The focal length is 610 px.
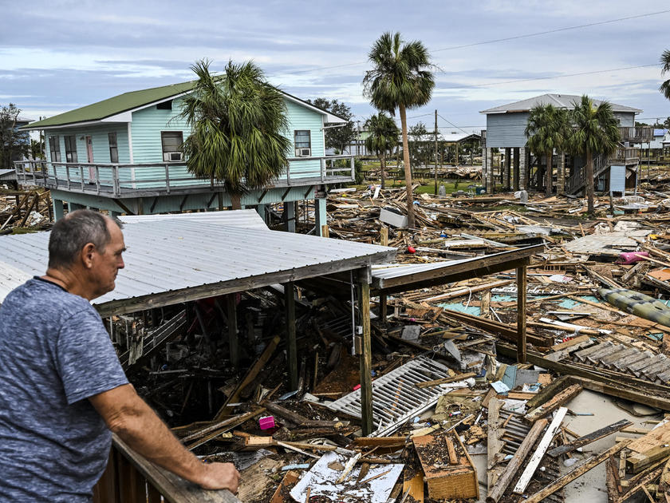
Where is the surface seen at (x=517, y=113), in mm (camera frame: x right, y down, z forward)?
(14257, -10774, 46897)

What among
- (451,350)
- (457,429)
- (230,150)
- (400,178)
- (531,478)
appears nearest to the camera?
(531,478)

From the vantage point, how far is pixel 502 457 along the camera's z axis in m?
8.14

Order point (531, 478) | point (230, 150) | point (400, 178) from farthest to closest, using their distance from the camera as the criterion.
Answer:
point (400, 178) → point (230, 150) → point (531, 478)

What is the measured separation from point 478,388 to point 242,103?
40.6ft

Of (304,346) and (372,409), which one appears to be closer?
(372,409)

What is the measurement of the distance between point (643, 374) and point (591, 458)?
3.74 metres

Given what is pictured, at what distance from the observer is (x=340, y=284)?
11620mm

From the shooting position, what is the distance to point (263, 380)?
11.2 m

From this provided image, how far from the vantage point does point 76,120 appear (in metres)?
25.8

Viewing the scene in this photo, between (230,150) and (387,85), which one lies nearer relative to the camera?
(230,150)

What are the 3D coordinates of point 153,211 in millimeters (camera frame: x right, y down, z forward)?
(-6717, -1473, 23524)

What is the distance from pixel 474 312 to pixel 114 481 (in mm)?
14065

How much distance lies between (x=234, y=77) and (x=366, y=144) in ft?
115

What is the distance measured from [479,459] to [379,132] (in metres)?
44.8

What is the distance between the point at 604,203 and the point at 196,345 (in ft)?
104

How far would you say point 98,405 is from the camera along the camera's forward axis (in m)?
2.13

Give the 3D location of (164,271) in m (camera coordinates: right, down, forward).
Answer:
(-2.13, 0.25, 7.92)

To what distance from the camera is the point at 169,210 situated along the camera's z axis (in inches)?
936

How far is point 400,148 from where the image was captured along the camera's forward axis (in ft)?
259

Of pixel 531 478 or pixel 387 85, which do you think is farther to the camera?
pixel 387 85

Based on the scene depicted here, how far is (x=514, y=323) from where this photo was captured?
14.8 metres

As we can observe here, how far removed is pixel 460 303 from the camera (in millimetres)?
17113
